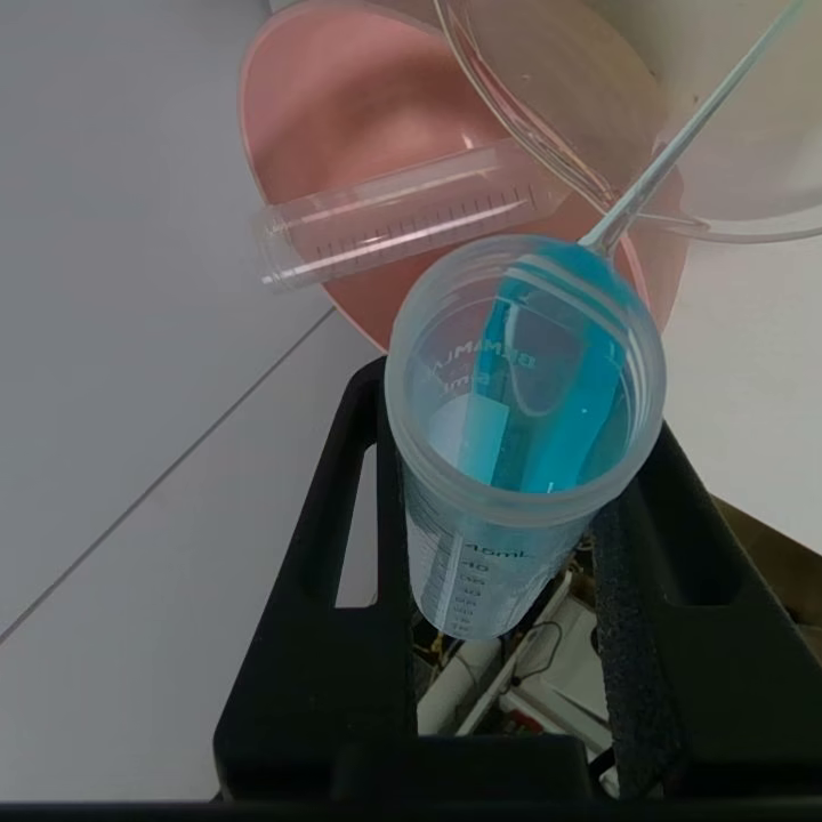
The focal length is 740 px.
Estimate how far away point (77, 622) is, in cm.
39.5
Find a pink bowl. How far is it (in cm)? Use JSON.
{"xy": [363, 106], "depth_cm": 25.9}
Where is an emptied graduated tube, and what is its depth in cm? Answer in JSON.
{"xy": [338, 232], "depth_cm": 25.2}
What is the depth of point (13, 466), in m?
0.314
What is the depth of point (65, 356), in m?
0.308
